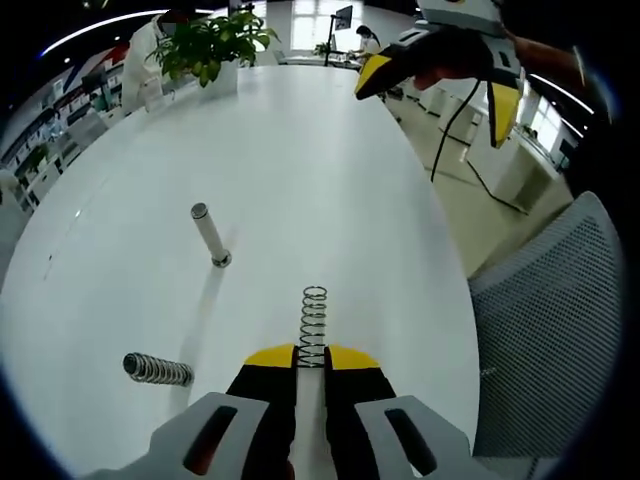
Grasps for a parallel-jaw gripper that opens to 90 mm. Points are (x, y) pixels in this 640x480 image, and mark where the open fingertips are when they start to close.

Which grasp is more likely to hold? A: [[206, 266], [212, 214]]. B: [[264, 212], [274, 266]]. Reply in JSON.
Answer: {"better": "A", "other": "misses"}

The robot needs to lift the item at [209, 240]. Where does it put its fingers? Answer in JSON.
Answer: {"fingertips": [[204, 271], [220, 210]]}

